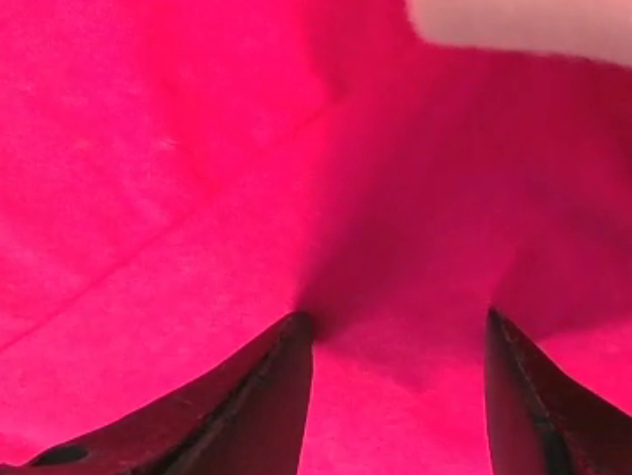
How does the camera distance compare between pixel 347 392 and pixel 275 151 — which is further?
pixel 347 392

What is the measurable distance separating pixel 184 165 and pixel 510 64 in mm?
64

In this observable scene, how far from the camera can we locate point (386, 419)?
0.16m

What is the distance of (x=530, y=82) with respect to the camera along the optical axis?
0.12 m

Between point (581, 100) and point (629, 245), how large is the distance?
0.03 m

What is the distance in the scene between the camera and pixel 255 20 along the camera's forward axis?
0.12 meters

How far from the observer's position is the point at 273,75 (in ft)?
0.42

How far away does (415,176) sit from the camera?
0.13m

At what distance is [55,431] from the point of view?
0.18 meters

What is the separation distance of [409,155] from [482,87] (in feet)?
0.06

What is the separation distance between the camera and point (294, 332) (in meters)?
0.14

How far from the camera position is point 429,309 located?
5.76 inches

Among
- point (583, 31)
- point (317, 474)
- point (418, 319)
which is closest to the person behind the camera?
point (583, 31)

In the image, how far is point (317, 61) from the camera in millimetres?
124

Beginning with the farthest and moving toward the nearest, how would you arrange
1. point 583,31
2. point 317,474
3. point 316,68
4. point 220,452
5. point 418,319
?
point 317,474, point 418,319, point 316,68, point 220,452, point 583,31

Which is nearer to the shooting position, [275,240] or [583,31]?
[583,31]

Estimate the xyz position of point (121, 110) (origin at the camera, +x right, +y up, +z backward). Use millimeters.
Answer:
(-35, 23, -135)

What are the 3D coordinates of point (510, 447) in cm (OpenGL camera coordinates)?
(2.9, -3.1, -10.1)

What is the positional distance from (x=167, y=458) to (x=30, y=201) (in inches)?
3.43

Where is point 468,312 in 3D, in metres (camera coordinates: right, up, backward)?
(0.032, -0.016, -0.145)

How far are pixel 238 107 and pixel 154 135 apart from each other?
1.7 centimetres

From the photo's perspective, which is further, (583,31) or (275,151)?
(275,151)

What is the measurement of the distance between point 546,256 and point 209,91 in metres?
0.07
